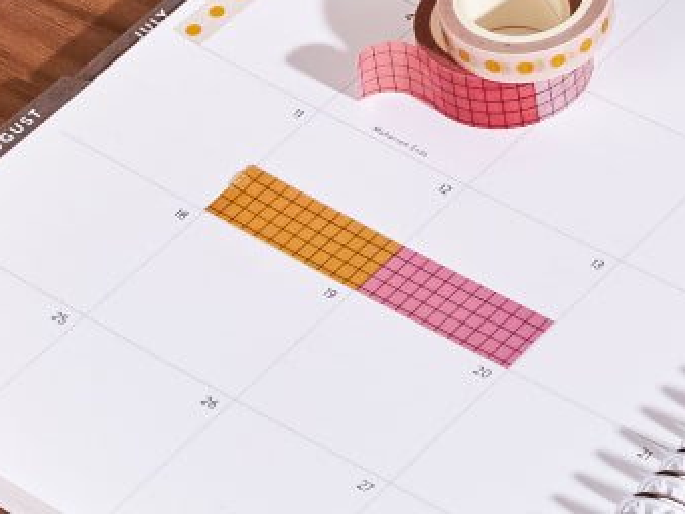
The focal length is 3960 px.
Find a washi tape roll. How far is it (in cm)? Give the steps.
Pixel: (460, 83)
Endpoints: (359, 55), (567, 105)
Size in the image = sqrt((567 - 359)^2 + (105 - 55)^2) = 214 px
Actual size ≈ 4.5 cm
Depth = focal length * actual size / size in the image = 3960 * 4.5 / 214 = 83.3 cm
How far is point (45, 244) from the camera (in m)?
0.825
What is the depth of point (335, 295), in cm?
81.5
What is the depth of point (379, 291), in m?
0.815
